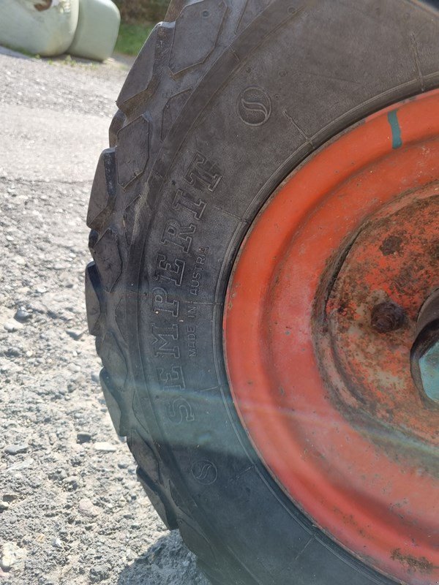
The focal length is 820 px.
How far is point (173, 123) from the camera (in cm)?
75.5
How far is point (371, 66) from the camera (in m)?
0.697
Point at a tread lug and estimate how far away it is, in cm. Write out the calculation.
Position in the image: (102, 190)
Edges: (95, 229), (110, 148)
Span in the image = sqrt((110 - 95)**2 + (229 - 148)**2) = 82 px
True span ~ 8.2 cm
Depth = focal length * true span / span in the image = 820 * 8.2 / 82 = 82.0 cm
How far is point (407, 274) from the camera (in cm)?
82.3
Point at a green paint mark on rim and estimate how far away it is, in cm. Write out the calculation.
Position in the image: (394, 129)
Edges: (392, 110), (397, 148)
Span in the image = sqrt((397 - 392)**2 + (148 - 110)**2) = 38 px
True span ~ 3.3 cm
Depth = focal length * true span / span in the image = 820 * 3.3 / 38 = 71.2 cm
